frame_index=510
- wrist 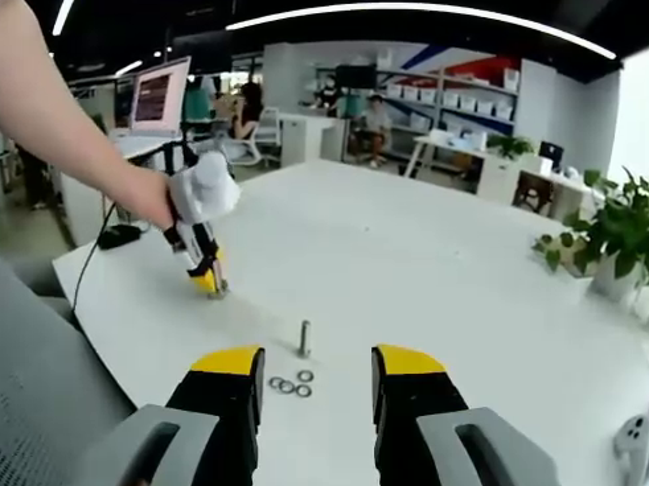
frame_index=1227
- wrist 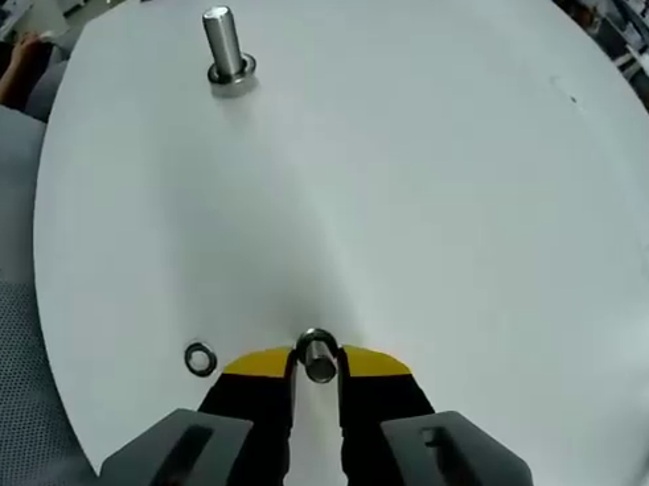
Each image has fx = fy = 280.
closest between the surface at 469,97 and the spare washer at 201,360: The spare washer at 201,360.
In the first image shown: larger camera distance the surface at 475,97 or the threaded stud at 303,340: The surface at 475,97.
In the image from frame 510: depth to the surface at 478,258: 58 cm.
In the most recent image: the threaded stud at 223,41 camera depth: 13 cm.
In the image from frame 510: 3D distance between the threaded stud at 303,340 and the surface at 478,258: 47 cm.
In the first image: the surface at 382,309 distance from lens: 42 cm.
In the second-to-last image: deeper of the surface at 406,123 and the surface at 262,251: The surface at 406,123.
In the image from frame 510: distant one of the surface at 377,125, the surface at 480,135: The surface at 377,125.
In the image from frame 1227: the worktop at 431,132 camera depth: 17 cm.
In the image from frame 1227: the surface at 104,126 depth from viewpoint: 16 cm.
